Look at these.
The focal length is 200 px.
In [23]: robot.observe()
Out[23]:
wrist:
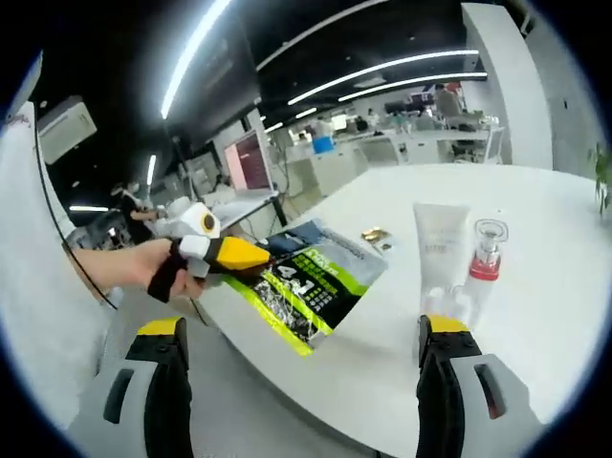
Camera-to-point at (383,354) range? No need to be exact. The estimated depth of the point at (383,354) from the camera is 0.2 m.
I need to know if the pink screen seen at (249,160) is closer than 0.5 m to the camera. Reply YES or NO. NO
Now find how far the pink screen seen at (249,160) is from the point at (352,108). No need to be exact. Measured point to point, the point at (352,108) and the pink screen seen at (249,160) are 5.3 m apart.
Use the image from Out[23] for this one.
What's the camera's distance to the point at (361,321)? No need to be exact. From where the picture was taken, the point at (361,321) is about 0.3 m away.
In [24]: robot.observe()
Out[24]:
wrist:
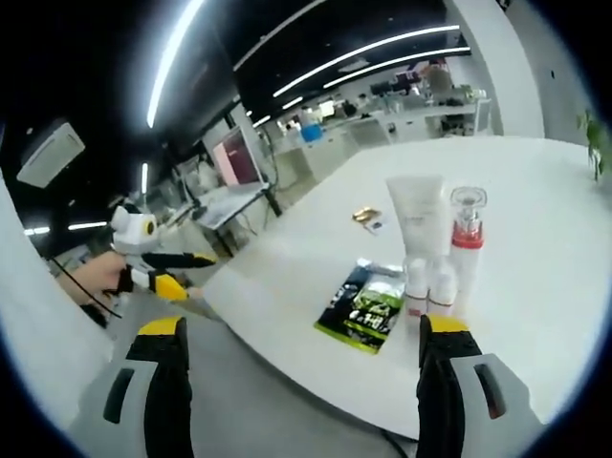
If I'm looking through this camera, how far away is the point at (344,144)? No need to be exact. In this image, the depth of the point at (344,144) is roughly 2.4 m.
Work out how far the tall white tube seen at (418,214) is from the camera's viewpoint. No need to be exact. The range from the camera to the tall white tube seen at (418,214) is 0.2 m.
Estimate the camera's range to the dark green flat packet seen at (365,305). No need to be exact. The estimated depth of the dark green flat packet seen at (365,305) from the camera is 0.3 m.
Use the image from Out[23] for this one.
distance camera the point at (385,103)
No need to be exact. From the lens, the point at (385,103) is about 4.3 m away.
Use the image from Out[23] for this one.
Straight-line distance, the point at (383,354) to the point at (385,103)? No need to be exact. Between the point at (383,354) and the point at (385,103), the distance is 5.7 m.
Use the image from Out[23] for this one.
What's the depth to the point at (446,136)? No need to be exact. The camera sees the point at (446,136) at a depth of 1.8 m.
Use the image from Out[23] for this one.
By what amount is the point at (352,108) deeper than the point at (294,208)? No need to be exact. The distance from the camera to the point at (352,108) minus the distance to the point at (294,208) comes out to 1.3 m.
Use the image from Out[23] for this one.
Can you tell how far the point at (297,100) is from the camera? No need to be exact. The distance between the camera and the point at (297,100) comes out to 4.7 m.
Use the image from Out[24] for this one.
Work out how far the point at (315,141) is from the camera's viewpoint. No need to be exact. In camera coordinates, the point at (315,141) has a depth of 2.8 m.
